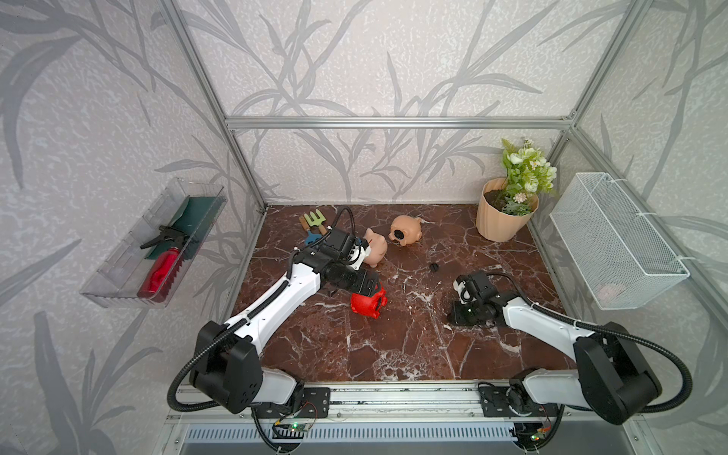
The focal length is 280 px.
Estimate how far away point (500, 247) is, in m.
1.090
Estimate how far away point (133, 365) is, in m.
0.638
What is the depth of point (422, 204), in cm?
122.9
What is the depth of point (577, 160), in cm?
97.5
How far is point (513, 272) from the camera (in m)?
1.014
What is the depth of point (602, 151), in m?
0.864
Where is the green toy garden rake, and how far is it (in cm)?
(319, 219), 115.8 cm
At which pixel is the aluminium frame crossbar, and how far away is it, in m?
(539, 122), 0.952 m
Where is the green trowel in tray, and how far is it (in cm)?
(192, 219), 75.7 cm
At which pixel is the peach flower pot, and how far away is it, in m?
(492, 222), 0.995 m
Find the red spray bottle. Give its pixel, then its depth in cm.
(159, 280), 58.0 cm
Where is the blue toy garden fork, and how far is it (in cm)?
(315, 239), 108.9 cm
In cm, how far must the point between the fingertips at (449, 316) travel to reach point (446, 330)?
4.3
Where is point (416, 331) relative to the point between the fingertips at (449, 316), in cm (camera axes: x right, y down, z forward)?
-10.6, 4.0, -1.7
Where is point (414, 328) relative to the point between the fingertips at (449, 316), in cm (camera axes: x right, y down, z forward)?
-11.3, 3.2, -1.2
